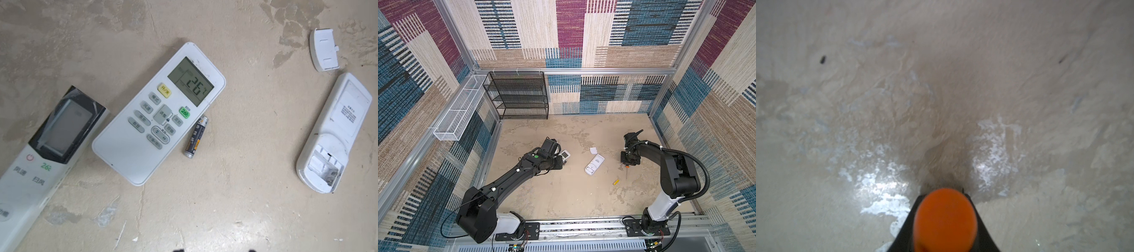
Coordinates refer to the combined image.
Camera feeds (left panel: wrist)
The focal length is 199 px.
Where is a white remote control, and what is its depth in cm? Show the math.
Position in the image: (338, 124)
Edge pixels: (310, 187), (359, 82)
Apparent span = sqrt((359 - 310)^2 + (187 - 82)^2) = 116 px
Real span ≈ 14.8 cm
Distance = focal length * real span / apparent span = 199 * 14.8 / 116 = 25.4 cm
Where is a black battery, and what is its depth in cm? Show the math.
Position in the image: (196, 136)
Edge pixels: (187, 156), (205, 115)
Apparent span = sqrt((205 - 187)^2 + (156 - 115)^2) = 45 px
Real span ≈ 4.3 cm
Distance = focal length * real span / apparent span = 199 * 4.3 / 45 = 19.0 cm
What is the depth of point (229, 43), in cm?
22.1
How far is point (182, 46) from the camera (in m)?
0.205
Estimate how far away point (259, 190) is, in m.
0.230
